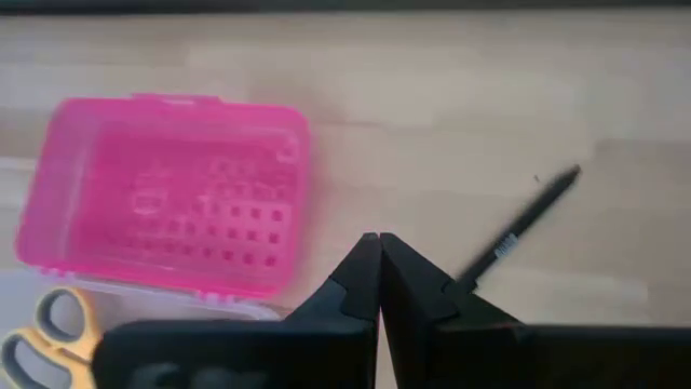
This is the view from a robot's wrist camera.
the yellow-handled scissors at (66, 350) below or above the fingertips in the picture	Below.
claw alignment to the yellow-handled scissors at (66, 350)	Left: 213 millimetres, then down: 139 millimetres.
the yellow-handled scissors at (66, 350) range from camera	251 millimetres.
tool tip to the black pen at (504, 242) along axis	113 millimetres.
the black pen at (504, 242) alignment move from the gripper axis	Right: 97 millimetres, then down: 58 millimetres.
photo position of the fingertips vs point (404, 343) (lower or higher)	Higher.
